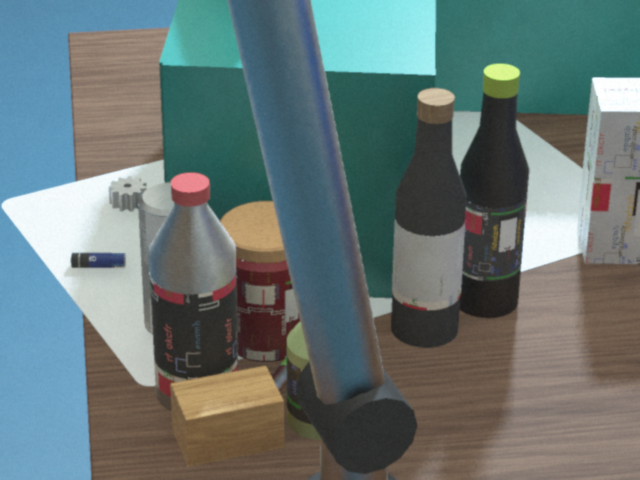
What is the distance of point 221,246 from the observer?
1384mm

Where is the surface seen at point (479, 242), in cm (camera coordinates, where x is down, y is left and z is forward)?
(0.2, -13.9, 153.3)

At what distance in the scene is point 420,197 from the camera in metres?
1.460

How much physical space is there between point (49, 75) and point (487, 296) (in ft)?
7.728

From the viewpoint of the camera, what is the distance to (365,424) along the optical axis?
1229mm

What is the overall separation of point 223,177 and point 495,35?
1.452 ft

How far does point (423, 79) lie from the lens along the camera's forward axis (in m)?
1.479

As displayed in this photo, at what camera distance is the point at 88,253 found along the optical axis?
64.22 inches

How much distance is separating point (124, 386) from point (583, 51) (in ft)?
2.184

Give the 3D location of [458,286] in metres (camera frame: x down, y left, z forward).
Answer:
(0.040, -0.120, 1.519)

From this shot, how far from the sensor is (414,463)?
1.400 metres

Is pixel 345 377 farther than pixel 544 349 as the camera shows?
No

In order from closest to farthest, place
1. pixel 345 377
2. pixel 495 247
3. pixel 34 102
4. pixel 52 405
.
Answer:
pixel 345 377, pixel 495 247, pixel 52 405, pixel 34 102

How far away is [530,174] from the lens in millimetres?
1793

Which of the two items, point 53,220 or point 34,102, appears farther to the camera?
point 34,102

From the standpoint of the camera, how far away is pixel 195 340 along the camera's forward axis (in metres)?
1.408

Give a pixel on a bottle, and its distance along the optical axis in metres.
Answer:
(494, 201), 1.508 metres

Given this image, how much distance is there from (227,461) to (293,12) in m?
0.471
